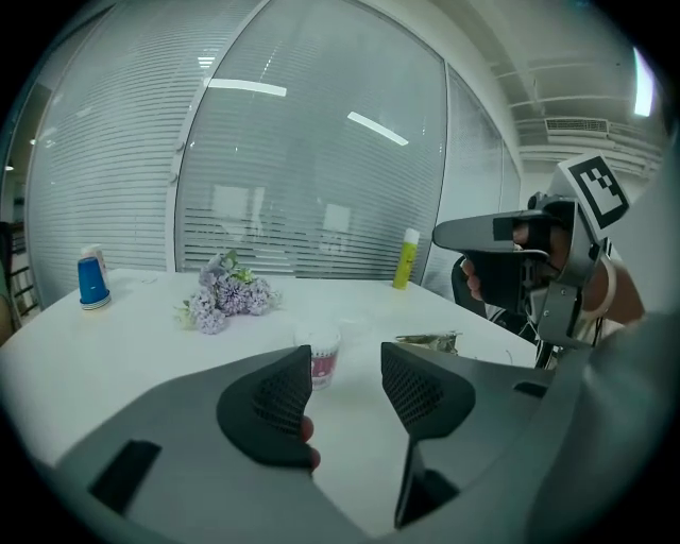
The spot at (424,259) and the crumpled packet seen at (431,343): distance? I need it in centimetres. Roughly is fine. 63 centimetres
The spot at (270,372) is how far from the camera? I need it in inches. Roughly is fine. 2 inches
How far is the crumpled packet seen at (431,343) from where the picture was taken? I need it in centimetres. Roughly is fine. 27 centimetres
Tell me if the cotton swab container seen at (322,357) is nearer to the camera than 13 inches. yes
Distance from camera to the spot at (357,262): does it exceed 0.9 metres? no
